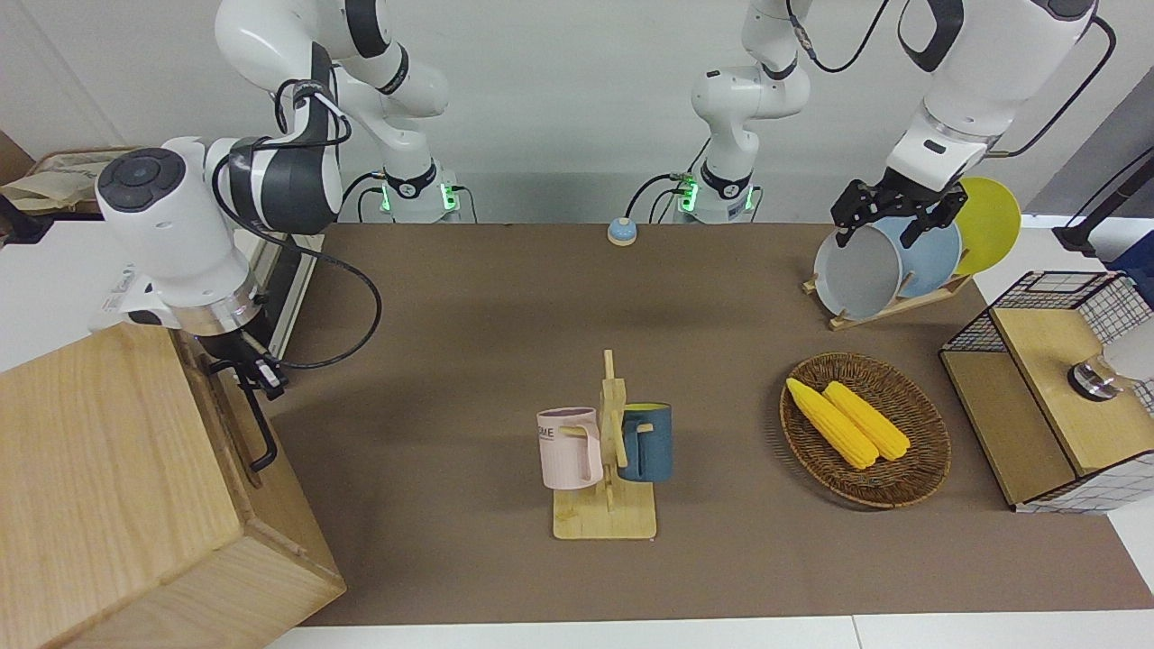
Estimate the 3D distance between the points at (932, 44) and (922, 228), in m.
0.249
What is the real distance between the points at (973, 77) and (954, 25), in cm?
5.8
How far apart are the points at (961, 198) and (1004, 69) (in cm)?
20.7
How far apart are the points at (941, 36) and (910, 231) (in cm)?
27.2
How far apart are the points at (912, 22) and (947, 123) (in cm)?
12.0
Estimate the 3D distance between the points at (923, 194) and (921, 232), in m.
0.113
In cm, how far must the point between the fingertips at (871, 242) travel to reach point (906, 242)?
4.5
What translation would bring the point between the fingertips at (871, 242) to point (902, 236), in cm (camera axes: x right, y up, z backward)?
4.4, 0.9, 0.1
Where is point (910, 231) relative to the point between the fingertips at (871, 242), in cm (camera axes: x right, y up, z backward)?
4.3, 1.3, 1.8
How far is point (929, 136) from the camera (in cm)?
58.8
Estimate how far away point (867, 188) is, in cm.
68.8
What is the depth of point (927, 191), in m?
0.644
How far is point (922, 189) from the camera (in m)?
0.644
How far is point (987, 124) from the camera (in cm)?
56.0
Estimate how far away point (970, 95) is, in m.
0.548
